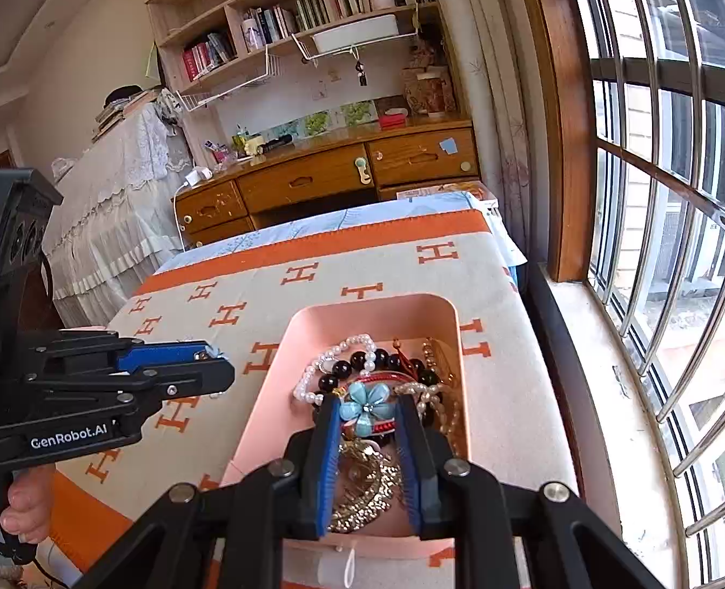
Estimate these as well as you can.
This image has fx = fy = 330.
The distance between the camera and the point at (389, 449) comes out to 18.3 cm.
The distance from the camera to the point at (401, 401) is 11.1 cm.
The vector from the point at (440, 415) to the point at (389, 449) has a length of 3.8 cm.
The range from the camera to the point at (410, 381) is 21.1 cm.
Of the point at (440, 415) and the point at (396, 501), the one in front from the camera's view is the point at (396, 501).
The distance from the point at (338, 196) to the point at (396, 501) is 107.3 cm.
